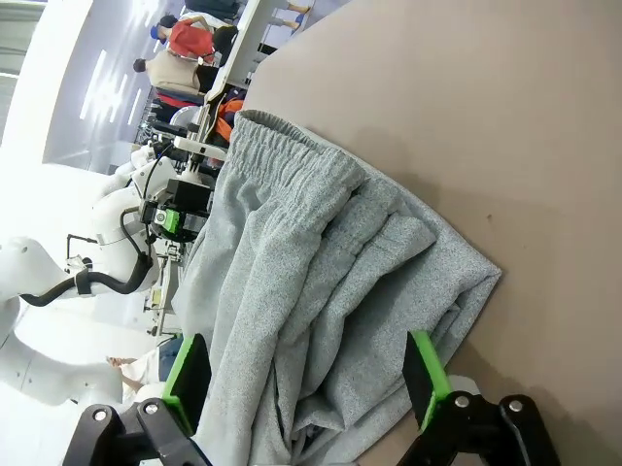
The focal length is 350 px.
How do the spot at pixel 185,74 and the spot at pixel 351,444 compare, which is closer to the camera?

The spot at pixel 351,444, I think.

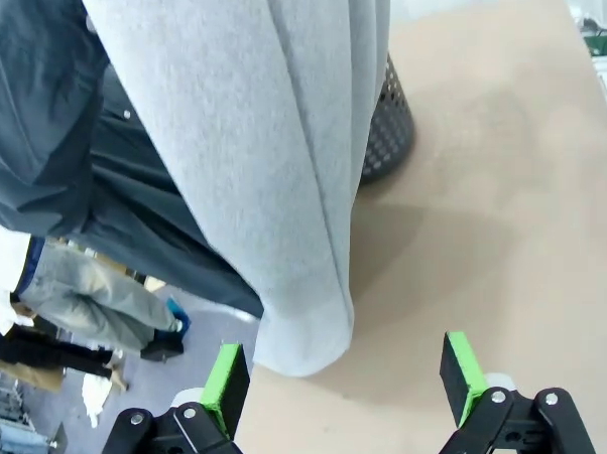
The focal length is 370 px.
How do the spot at pixel 419,250 and the spot at pixel 42,412 compare, which is closer to the camera?

The spot at pixel 419,250, I think.

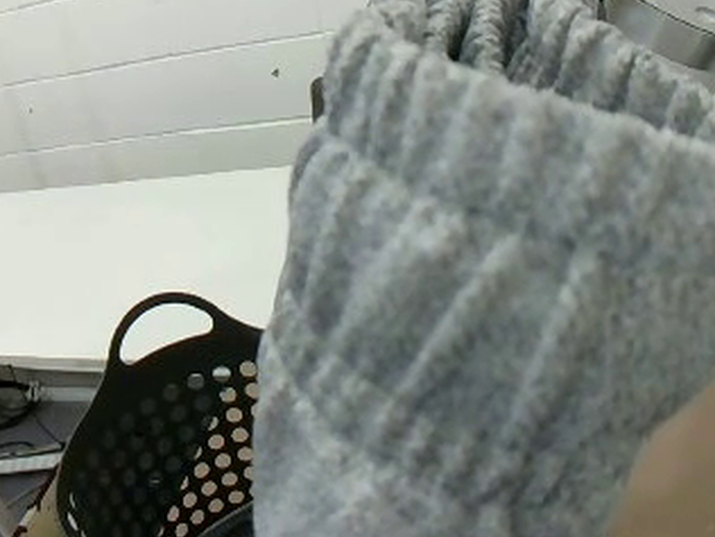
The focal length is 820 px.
How do the spot at pixel 188,345 and the spot at pixel 259,7 compare, which is closer to the camera?

The spot at pixel 188,345, I think.

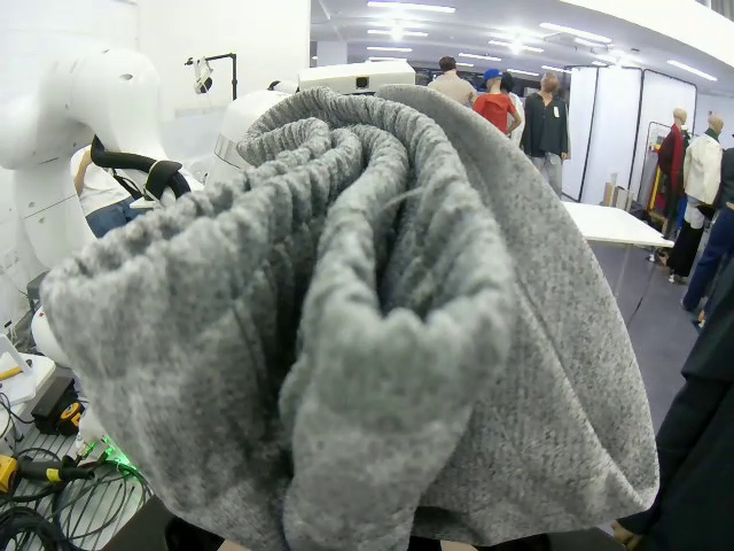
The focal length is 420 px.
How do the spot at pixel 669,305 and the spot at pixel 544,85 compare, which is closer to the camera?

The spot at pixel 669,305, I think.

